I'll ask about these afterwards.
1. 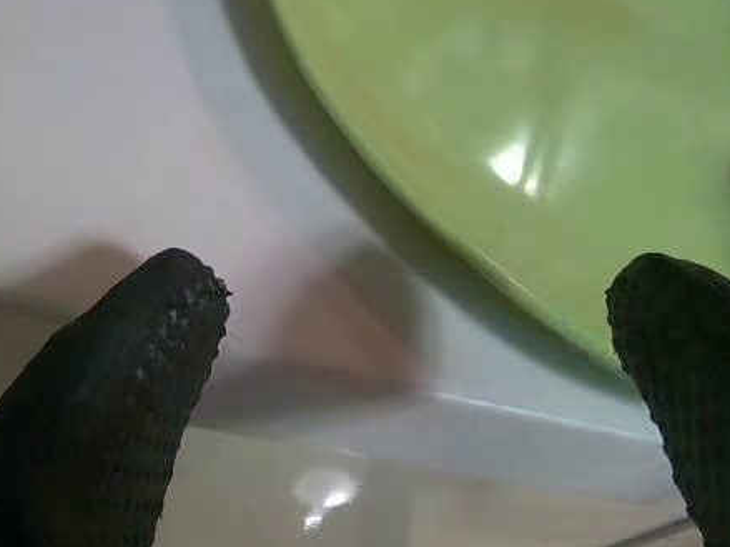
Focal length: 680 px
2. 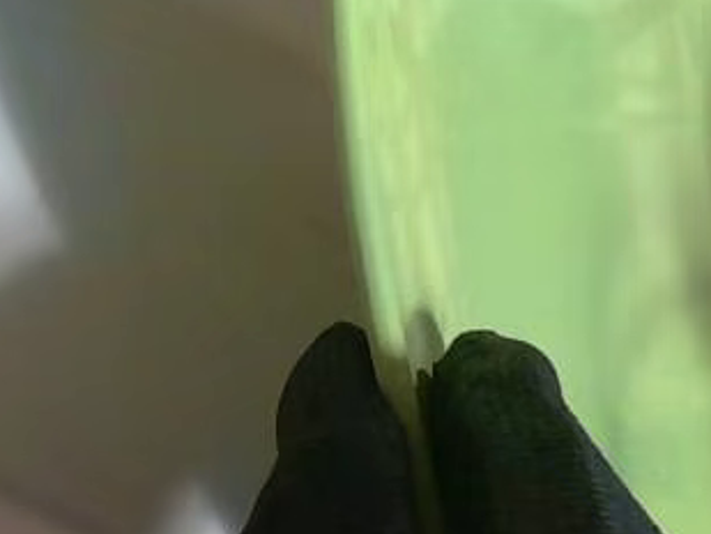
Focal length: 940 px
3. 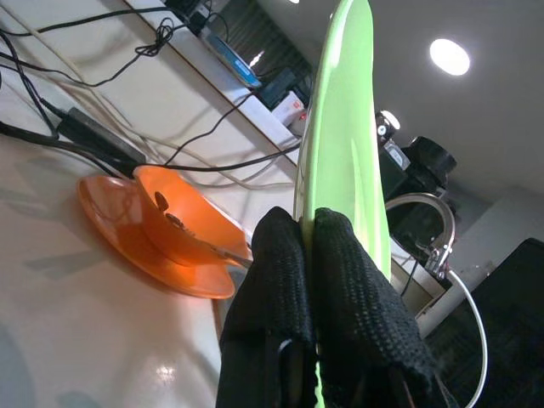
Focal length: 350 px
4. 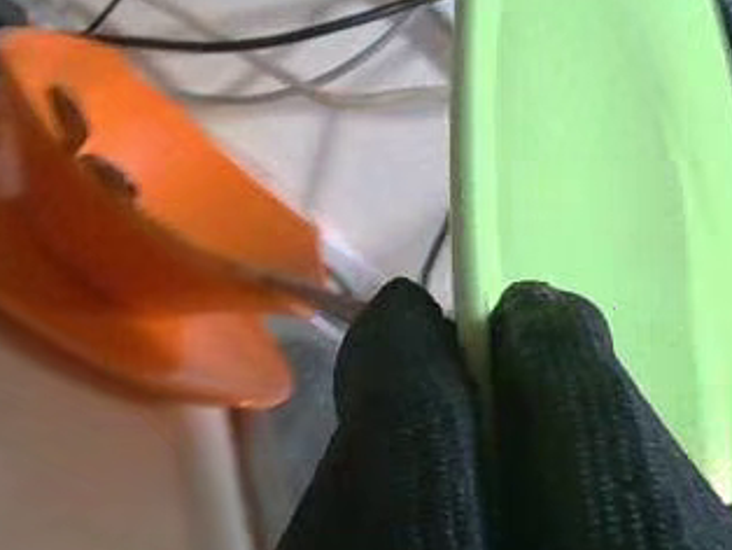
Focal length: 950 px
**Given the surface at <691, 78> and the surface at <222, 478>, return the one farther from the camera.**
The surface at <222, 478> lies farther out.

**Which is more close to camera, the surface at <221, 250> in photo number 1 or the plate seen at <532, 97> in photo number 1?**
The surface at <221, 250> in photo number 1 is in front.

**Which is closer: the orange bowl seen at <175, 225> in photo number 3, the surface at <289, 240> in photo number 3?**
The surface at <289, 240> in photo number 3, it seems.

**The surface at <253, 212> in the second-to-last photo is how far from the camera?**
Depth: 0.709 m.

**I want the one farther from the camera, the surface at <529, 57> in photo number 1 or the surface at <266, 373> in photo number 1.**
The surface at <529, 57> in photo number 1 is more distant.

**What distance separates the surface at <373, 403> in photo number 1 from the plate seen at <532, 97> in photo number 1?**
About 0.114 m apart.

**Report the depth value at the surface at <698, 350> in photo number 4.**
0.207 m from the camera.

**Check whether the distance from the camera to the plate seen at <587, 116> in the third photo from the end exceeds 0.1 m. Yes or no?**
Yes.

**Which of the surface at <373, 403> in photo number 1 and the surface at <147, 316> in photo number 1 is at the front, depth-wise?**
The surface at <147, 316> in photo number 1 sits closer.

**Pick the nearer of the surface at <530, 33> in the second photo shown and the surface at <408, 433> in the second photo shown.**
The surface at <408, 433> in the second photo shown.

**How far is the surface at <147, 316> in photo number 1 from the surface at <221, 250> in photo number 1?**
Best guess: 0.059 m.

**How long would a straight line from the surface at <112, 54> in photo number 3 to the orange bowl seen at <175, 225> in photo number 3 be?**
The distance is about 0.345 m.

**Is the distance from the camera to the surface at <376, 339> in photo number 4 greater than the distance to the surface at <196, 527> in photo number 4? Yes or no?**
No.

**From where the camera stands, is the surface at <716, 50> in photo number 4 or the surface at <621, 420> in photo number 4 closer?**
I'd say the surface at <621, 420> in photo number 4.

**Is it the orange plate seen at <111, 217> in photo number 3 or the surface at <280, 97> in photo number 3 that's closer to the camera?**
The orange plate seen at <111, 217> in photo number 3 is closer.

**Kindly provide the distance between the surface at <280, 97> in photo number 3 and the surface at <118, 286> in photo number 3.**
It's about 0.487 m.

